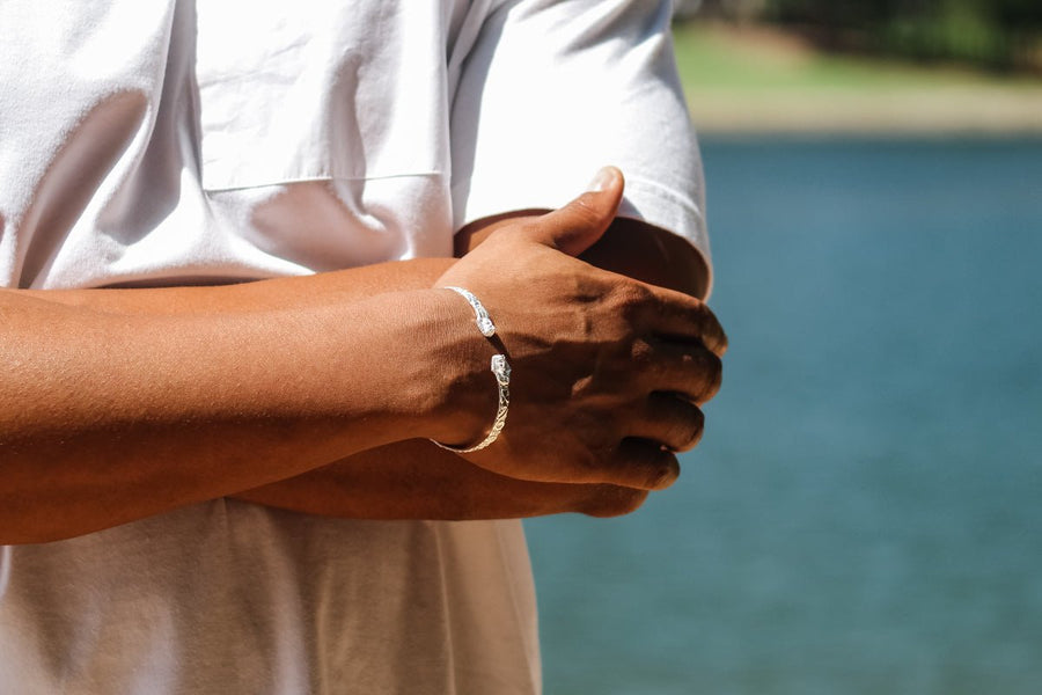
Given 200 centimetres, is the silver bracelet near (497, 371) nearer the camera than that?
Yes.
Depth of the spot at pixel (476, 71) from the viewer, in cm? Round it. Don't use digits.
Ninety-seven centimetres.
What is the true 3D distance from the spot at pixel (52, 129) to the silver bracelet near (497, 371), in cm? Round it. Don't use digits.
Twenty-one centimetres.
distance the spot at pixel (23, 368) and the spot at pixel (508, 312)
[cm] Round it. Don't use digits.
Twenty centimetres.
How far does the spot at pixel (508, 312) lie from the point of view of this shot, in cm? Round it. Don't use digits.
Eighty-eight centimetres.
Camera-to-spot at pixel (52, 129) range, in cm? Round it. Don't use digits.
Eighty-nine centimetres.
